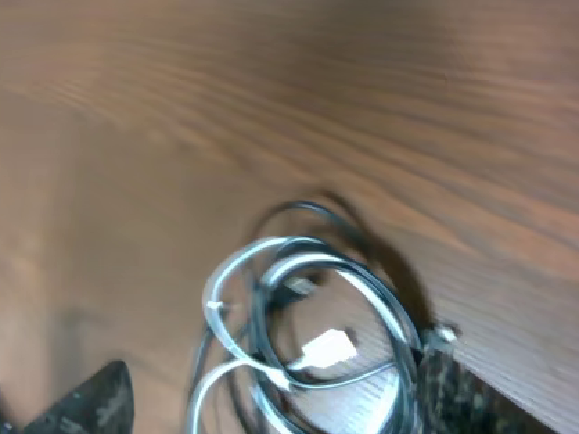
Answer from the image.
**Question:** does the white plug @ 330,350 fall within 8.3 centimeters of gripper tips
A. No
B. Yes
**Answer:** A

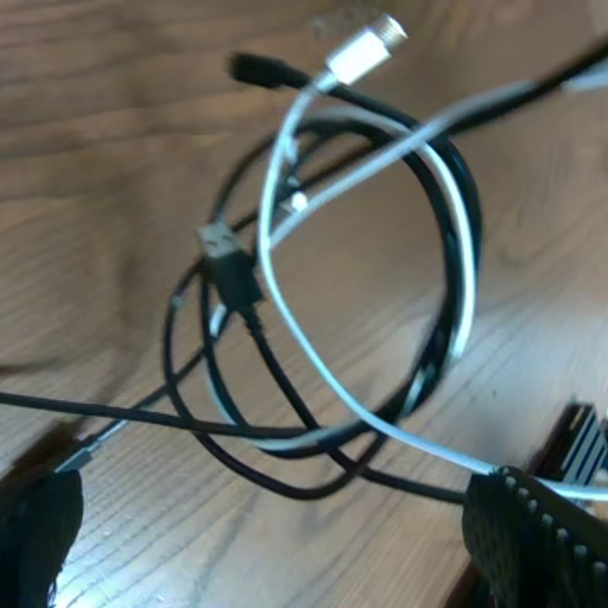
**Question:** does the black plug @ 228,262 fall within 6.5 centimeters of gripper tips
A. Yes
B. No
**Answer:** B

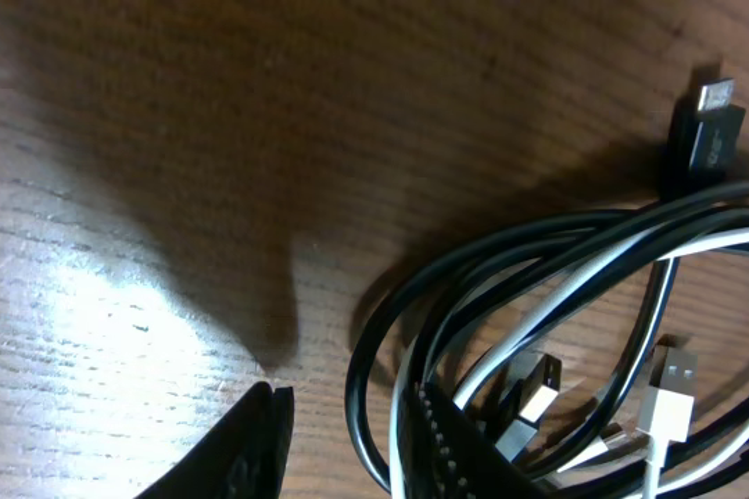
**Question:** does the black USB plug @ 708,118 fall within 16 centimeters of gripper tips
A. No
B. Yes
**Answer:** B

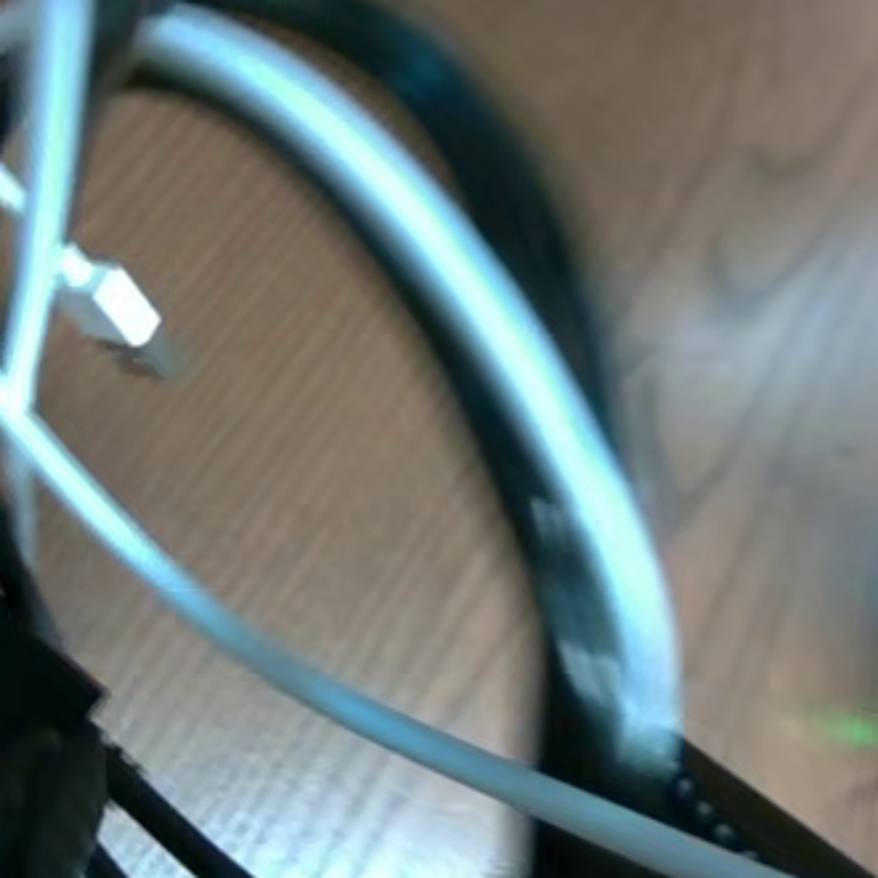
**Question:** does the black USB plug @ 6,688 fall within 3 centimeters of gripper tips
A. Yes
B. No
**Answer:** B

